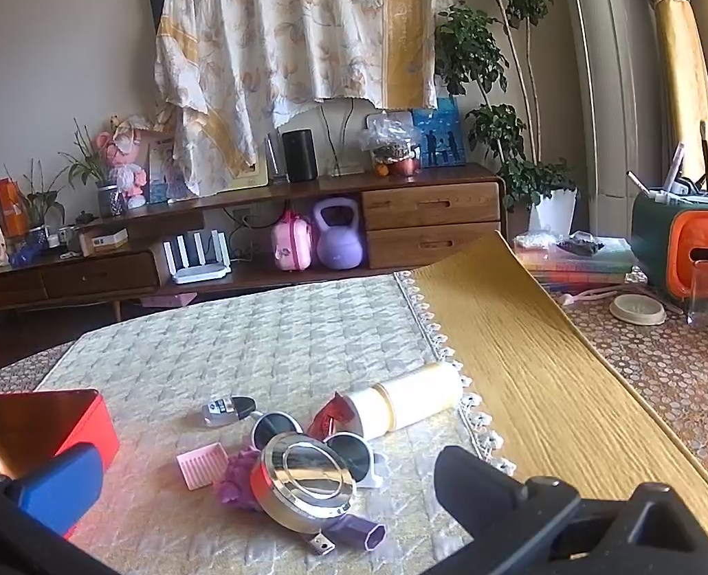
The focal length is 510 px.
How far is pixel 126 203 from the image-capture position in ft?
6.741

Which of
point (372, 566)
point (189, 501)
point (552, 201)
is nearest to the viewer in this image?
point (372, 566)

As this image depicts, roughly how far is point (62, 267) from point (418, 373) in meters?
1.988

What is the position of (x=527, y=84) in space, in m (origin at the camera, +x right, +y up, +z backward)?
(0.681, 0.777, -1.773)

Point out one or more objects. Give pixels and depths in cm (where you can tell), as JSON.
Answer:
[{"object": "tall leafy potted plant", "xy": [501, 66], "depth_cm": 174.8}, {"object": "pink plush doll", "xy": [125, 155], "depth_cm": 203.0}, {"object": "long dark wooden media console", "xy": [227, 244], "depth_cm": 213.4}, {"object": "black cylindrical speaker", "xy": [300, 155], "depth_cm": 202.5}, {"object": "lace-patterned table covering", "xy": [695, 382]}, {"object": "flowered cream-and-yellow cloth", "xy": [296, 25], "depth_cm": 180.7}]

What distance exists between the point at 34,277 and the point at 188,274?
2.425 ft

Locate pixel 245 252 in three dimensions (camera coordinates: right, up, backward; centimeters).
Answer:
(-46.7, 15.4, -217.1)

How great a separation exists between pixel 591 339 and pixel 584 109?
1.507 metres

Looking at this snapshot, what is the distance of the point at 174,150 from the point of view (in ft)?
6.575

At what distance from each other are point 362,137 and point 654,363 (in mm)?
1513

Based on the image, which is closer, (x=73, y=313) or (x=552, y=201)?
(x=552, y=201)

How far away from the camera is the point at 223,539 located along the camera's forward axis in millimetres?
328

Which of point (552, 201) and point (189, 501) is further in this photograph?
point (552, 201)

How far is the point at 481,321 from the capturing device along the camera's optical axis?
64.3 centimetres

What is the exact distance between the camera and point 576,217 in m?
1.918

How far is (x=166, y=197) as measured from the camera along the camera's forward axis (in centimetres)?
211.1

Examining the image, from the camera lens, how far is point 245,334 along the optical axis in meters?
0.676

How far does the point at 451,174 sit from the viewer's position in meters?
1.861
